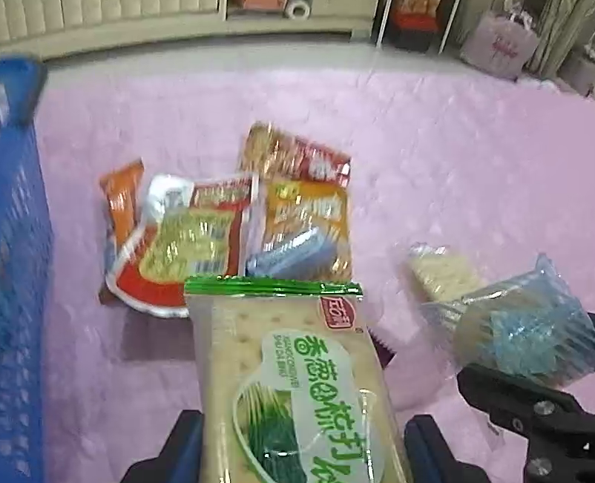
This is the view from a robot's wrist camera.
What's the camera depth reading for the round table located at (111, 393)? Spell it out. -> No round table in view
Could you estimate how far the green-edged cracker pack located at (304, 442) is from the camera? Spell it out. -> Eleven centimetres
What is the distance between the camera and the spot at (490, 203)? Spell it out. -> Thirty-nine centimetres
